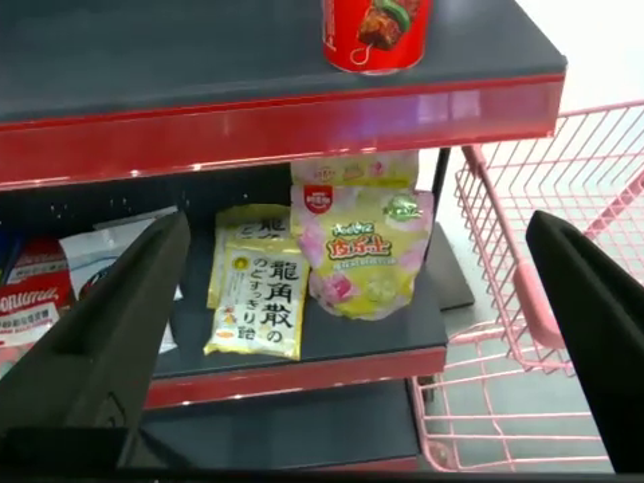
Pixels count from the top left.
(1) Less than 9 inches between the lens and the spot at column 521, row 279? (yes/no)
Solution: No
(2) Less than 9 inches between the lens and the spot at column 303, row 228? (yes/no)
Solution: No
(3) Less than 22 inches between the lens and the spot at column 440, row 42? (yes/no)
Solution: Yes
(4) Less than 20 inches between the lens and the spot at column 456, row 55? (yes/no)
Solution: Yes
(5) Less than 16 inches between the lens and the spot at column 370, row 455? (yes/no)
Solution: No
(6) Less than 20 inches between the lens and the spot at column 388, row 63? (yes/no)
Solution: Yes
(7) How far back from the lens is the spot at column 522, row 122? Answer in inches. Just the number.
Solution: 11.6
